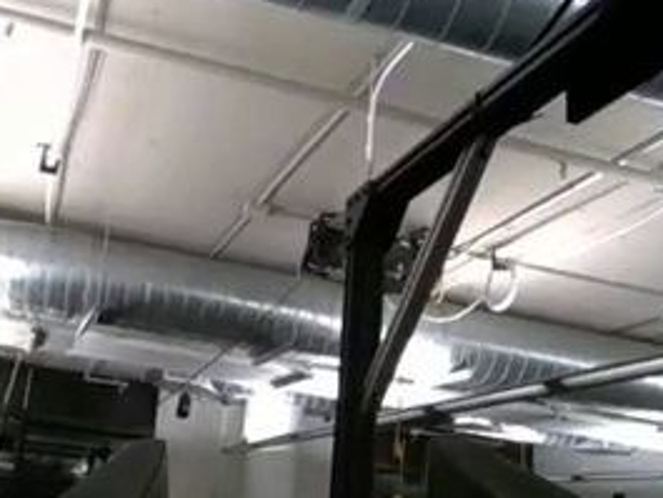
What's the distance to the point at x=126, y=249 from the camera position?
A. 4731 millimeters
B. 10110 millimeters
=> A
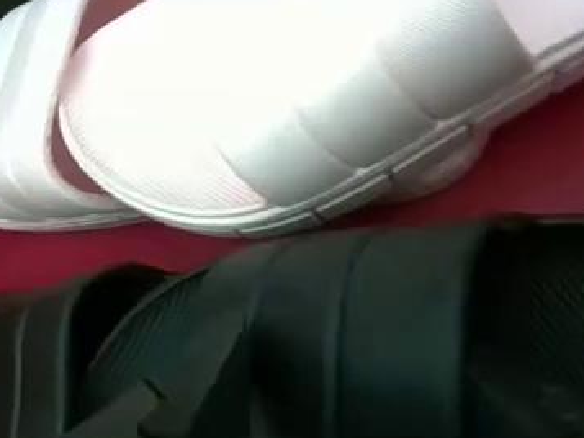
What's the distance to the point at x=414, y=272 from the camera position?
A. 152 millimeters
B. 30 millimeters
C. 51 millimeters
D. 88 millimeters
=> D
